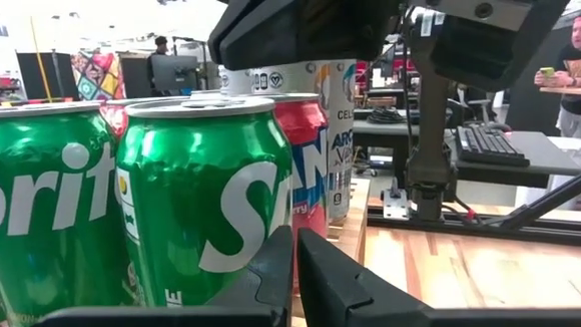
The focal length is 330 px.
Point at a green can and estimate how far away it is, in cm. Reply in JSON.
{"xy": [205, 153], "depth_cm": 9.9}
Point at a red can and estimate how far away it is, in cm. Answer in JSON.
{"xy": [299, 114], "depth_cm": 16.9}
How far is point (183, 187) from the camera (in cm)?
9.8
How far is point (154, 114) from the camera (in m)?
0.100
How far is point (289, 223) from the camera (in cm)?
12.8
